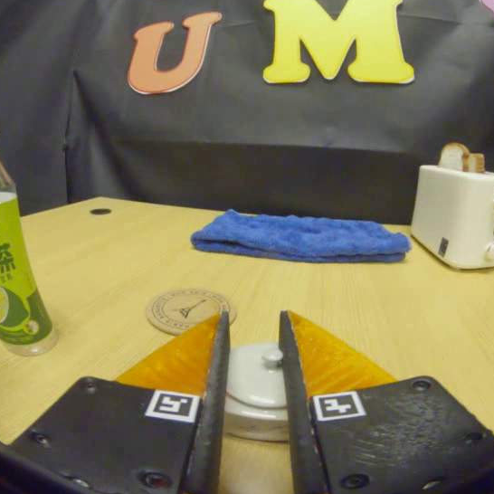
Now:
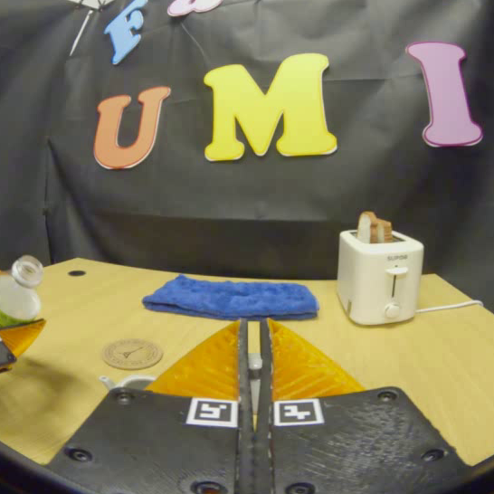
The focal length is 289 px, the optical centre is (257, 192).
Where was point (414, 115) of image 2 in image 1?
[490, 59]
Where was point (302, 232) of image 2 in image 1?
[372, 167]
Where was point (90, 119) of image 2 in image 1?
[125, 47]
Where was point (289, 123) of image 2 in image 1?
[363, 49]
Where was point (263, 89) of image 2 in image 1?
[332, 15]
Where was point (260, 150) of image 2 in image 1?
[328, 74]
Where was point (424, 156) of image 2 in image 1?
out of view
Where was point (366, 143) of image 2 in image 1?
[445, 77]
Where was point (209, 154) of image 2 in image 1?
[268, 75]
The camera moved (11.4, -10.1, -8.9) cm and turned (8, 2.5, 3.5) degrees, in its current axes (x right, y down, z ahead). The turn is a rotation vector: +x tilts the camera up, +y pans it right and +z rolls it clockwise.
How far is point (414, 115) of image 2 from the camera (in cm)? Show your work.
Match in image 1: (490, 59)
Lens distortion: too large to triangulate
Depth ≈ 56.9 cm
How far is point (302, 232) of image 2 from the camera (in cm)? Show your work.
Match in image 1: (372, 167)
Lens distortion: too large to triangulate
Depth ≈ 67.7 cm
